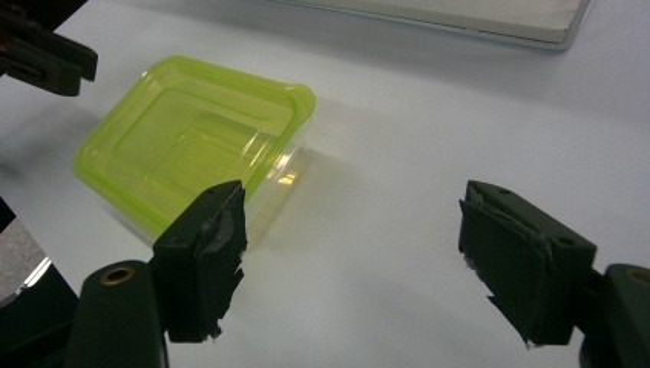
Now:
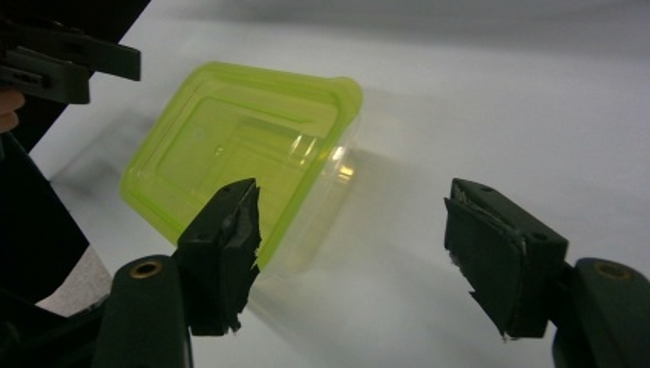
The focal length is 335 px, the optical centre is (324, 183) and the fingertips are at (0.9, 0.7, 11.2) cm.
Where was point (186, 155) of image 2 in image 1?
[146, 139]
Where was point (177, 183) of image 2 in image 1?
[135, 164]
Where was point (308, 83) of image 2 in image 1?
[268, 86]
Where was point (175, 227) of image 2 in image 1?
[133, 204]
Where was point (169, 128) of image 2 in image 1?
[129, 113]
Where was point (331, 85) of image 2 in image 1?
[289, 89]
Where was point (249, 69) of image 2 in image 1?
[214, 67]
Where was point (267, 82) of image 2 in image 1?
[231, 80]
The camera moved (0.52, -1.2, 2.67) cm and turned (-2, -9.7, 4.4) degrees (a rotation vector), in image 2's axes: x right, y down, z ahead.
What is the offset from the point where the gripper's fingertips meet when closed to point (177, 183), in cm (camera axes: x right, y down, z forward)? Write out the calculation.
Same point in image 1: (135, 164)
Lens distortion: small
With the camera's turn undone = (135, 164) rotated by (2, 9.7, -4.4) degrees = (202, 166)
Disparity in x = 202 - 177 = 25 px
Pixels from centre = 202 - 324 = -122 px
Depth = (focal length * move right - pixels from centre * move ahead) / disparity = (335 * 0.52 - (-122) * 2.67) / 25 = (174.2 - (-325.74)) / 25 = 499.94 / 25 = 20.0 cm
Right of the camera = (x - centre x) * depth / focal length = (177 - 324) * 20.0 / 335 = -8.8 cm
Down from the camera = (y - centre y) * depth / focal length = (183 - 183) * 20.0 / 335 = 0.0 cm
From the fingertips = (right, down, depth) - fingertips = (-8.8, 0.0, 20.0) - (0.9, 0.7, 11.2) = (-9.7, -0.7, 8.8) cm
Is that point where the fingertips would close? no
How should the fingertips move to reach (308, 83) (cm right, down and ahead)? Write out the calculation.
Same point in image 1: (268, 86)
Lens distortion: small
With the camera's turn undone = (268, 86) rotated by (2, 9.7, -4.4) degrees = (317, 77)
Disparity in x = 317 - 308 = 9 px, too small to triangulate
Depth by eye ≈ 17.4 cm
Right of the camera = (x - centre x) * depth / focal length = (308 - 324) * 17.4 / 335 = -0.8 cm
Down from the camera = (y - centre y) * depth / focal length = (83 - 183) * 17.4 / 335 = -5.2 cm
From the fingertips = (right, down, depth) - fingertips = (-0.8, -5.2, 17.4) - (0.9, 0.7, 11.2) = (-1.7, -5.9, 6.2) cm
Is that point where the fingertips would close? no
